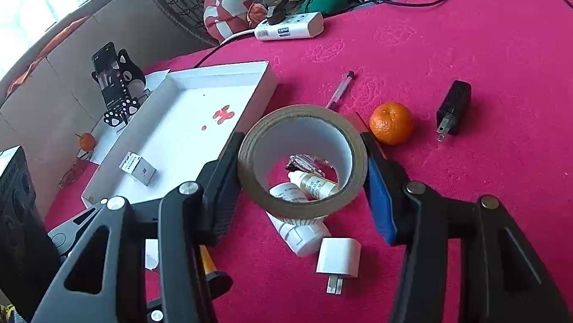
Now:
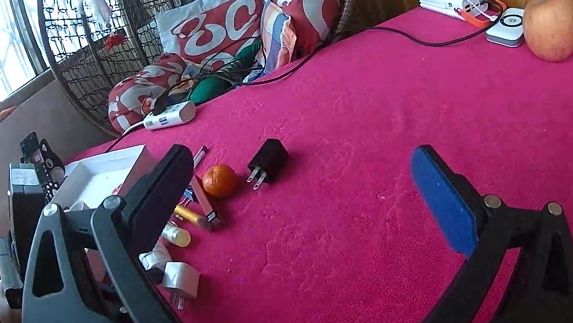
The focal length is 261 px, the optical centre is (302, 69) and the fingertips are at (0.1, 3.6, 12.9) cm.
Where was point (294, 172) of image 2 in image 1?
[478, 125]
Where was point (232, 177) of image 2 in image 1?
[409, 121]
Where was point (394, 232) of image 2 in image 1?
out of view
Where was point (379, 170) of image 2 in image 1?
[563, 144]
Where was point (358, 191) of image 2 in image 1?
[547, 163]
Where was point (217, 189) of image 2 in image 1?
[394, 137]
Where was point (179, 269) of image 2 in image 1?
[342, 248]
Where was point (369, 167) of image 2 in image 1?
[554, 138]
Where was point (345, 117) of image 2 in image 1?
[522, 71]
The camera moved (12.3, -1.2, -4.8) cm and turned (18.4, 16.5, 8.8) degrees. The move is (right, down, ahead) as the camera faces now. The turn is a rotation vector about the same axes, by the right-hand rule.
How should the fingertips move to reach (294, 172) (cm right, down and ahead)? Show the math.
Same point in image 1: (478, 125)
Lens distortion: too large to triangulate
Depth ≈ 26.0 cm
Right of the camera ≈ -0.8 cm
Down from the camera ≈ 10.8 cm
Offset = (right, down, depth) − fingertips = (-0.8, 10.8, 26.0) − (0.1, 3.6, 12.9) = (-0.9, 7.2, 13.1) cm
Would the fingertips close on that exact spot? no
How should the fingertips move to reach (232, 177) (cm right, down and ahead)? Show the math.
Same point in image 1: (409, 121)
Lens distortion: too large to triangulate
Depth ≈ 25.8 cm
Right of the camera ≈ -7.6 cm
Down from the camera ≈ 11.7 cm
Offset = (right, down, depth) − fingertips = (-7.6, 11.7, 25.8) − (0.1, 3.6, 12.9) = (-7.7, 8.1, 12.9) cm
Would the fingertips close on that exact spot? no
